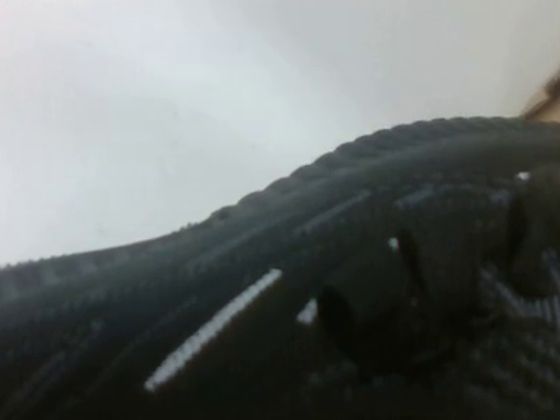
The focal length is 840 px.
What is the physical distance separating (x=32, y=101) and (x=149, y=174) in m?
0.066

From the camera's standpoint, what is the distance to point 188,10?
1.248 ft

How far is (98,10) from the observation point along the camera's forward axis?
15.15 inches

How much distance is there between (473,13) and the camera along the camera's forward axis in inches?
14.48

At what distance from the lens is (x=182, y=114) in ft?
1.222

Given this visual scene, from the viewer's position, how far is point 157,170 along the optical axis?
36.9cm

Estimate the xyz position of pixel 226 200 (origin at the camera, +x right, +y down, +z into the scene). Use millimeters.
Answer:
(-23, -4, 364)

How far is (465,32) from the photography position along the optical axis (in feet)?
1.203

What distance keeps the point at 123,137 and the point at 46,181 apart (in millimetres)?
40

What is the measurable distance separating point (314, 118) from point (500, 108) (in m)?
0.076

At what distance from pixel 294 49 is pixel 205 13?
0.145ft

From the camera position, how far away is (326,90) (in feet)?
1.207

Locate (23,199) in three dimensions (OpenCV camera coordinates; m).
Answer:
(-0.116, -0.005, 0.373)

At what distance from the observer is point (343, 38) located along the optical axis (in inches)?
14.61

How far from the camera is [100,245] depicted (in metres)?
0.366

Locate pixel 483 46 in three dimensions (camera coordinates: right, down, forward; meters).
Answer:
(0.084, -0.068, 0.365)

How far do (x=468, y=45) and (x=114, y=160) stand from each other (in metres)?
0.159

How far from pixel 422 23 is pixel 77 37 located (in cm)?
15.3
